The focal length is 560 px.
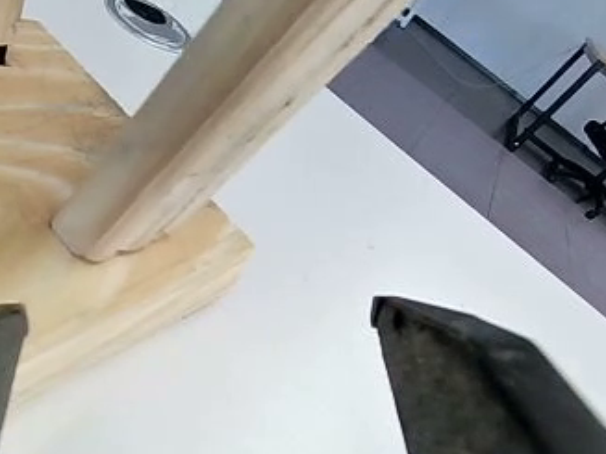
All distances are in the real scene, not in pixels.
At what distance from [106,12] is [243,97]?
0.26 meters

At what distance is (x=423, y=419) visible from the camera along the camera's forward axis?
3.42 inches

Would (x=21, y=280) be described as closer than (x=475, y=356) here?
No

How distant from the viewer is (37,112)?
0.19 meters

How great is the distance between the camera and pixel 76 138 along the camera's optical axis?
0.616ft

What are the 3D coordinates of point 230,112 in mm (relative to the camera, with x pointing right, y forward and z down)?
(-15, 119, -24)

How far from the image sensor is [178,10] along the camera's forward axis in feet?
1.27

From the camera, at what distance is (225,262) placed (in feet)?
0.64

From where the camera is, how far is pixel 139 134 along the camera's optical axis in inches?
5.17

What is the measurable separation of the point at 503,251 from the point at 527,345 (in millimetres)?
341

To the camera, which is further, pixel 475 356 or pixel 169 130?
pixel 169 130

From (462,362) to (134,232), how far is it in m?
0.10

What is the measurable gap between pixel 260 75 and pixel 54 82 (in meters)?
0.12

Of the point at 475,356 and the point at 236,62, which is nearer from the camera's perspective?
the point at 475,356

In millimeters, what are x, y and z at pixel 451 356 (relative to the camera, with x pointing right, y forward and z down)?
(20, 79, 18)

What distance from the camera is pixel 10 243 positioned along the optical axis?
14.4 cm

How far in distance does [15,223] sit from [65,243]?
0.049 feet

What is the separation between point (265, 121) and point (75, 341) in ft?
0.25

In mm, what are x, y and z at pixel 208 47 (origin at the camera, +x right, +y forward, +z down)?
(-20, 117, -37)

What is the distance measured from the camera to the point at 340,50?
11.6 centimetres

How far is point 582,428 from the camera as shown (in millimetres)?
65
